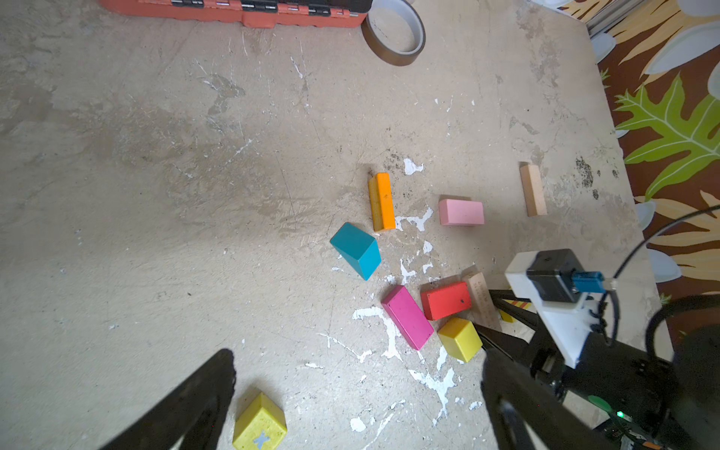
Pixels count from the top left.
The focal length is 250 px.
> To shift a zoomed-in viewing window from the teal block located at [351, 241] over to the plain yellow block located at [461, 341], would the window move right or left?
right
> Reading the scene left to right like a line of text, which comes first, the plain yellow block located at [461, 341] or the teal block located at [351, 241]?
the teal block
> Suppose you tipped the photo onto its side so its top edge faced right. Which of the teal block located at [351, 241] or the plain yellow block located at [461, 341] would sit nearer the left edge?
the plain yellow block
